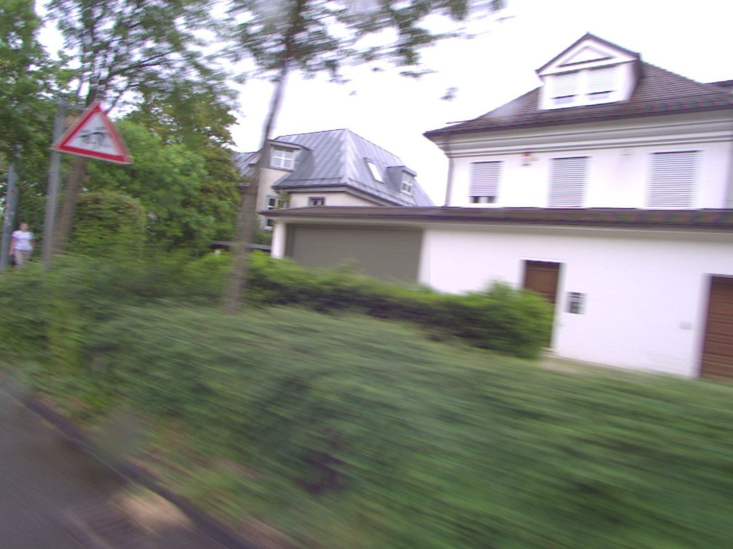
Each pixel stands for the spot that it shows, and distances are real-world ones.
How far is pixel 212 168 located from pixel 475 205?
42.2ft

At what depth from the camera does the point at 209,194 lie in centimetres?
2324

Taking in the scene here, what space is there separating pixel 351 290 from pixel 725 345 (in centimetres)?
839

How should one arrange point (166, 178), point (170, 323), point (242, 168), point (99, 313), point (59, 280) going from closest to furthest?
1. point (170, 323)
2. point (99, 313)
3. point (59, 280)
4. point (166, 178)
5. point (242, 168)

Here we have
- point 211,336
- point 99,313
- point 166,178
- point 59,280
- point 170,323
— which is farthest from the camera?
point 166,178

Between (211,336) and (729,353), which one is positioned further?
(729,353)

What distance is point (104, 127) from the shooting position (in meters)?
6.22

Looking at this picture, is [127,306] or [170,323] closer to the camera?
[170,323]

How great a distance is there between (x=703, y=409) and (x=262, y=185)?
7.06m

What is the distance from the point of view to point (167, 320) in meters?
4.75

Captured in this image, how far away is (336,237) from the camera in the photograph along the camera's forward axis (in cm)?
1619

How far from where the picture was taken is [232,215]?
900 inches

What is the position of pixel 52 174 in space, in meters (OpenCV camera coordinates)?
(-10.80, -3.29, 16.18)

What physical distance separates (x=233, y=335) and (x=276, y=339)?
1.64 feet

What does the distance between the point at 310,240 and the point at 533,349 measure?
11.9 m

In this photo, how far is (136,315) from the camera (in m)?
4.60

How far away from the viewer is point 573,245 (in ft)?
36.4

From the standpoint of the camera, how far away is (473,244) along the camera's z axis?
41.8 ft

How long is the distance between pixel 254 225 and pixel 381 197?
19866 millimetres

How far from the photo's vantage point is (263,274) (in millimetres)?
8767

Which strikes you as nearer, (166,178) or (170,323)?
(170,323)

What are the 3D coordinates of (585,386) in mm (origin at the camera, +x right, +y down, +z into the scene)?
(3667, 1807, 7380)

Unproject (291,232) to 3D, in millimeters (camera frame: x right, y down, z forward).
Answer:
(-2864, -1547, 17505)
